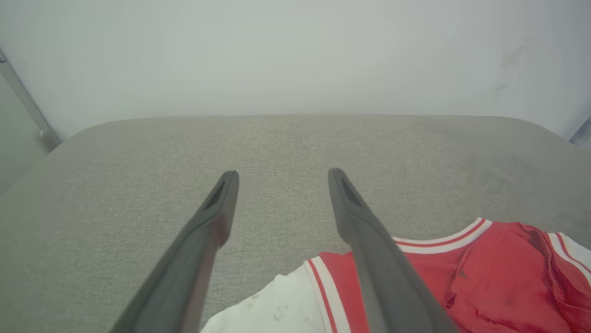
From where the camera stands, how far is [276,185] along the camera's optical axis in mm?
307

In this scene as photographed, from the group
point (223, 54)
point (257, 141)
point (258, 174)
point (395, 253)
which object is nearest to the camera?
point (395, 253)

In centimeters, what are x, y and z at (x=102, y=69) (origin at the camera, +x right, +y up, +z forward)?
(-49.6, 23.2, 56.4)

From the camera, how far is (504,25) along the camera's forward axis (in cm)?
57.5

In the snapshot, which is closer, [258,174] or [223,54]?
[258,174]

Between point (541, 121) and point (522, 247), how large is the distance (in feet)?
3.036

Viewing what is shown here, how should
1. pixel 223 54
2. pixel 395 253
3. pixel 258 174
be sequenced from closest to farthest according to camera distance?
pixel 395 253
pixel 258 174
pixel 223 54

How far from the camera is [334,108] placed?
2.246 ft

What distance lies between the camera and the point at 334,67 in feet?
2.002

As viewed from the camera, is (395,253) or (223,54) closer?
(395,253)

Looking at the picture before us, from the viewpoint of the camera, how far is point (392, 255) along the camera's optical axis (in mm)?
63

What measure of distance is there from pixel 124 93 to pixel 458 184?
79.0 centimetres

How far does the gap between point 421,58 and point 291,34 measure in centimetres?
36.4

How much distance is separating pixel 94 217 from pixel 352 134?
402 mm

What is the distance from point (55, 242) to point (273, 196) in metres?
0.250

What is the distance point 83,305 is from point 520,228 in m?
0.446

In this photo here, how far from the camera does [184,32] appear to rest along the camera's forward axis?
530mm

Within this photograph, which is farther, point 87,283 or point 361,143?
point 361,143

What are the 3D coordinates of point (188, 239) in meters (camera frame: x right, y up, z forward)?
(-0.032, -0.024, 0.067)

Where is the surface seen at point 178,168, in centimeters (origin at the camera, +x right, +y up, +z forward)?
(-17.1, -1.4, 33.1)

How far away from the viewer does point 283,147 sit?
1.246 ft

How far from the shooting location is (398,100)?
686 millimetres

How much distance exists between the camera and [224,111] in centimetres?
66.2
